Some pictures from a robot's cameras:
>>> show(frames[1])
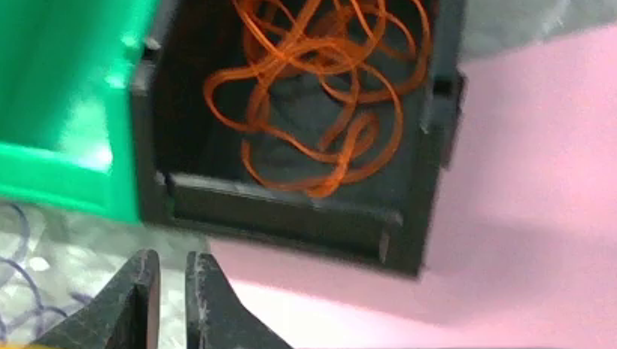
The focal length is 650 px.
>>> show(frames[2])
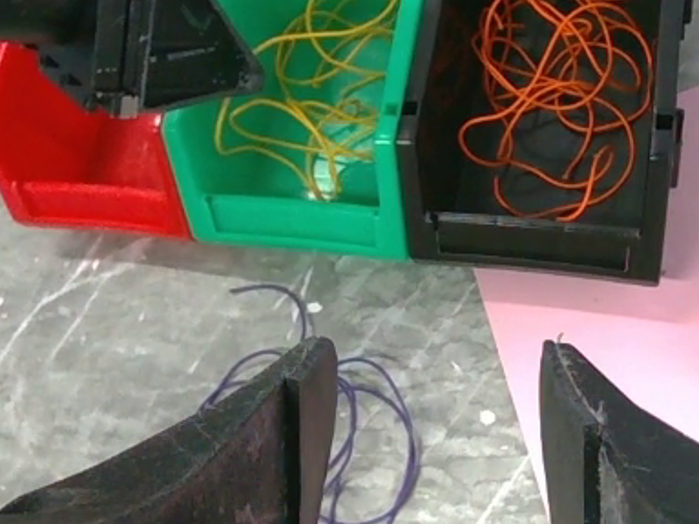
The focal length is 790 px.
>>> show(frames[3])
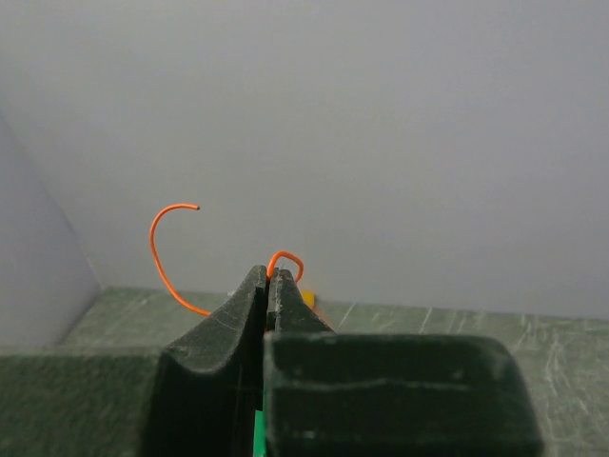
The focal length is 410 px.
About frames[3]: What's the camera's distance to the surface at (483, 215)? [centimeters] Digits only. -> 67.6
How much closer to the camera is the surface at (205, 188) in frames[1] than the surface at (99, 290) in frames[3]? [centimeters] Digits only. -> 78.0
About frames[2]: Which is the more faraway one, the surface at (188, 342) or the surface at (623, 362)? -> surface at (188, 342)
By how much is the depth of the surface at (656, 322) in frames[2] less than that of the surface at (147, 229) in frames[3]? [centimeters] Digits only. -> 51.8
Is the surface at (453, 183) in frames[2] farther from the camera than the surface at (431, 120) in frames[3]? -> No.
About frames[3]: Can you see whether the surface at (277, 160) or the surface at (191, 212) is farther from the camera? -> surface at (191, 212)
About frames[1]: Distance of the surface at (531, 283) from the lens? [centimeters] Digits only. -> 28.6
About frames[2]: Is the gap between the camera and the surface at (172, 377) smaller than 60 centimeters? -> Yes.
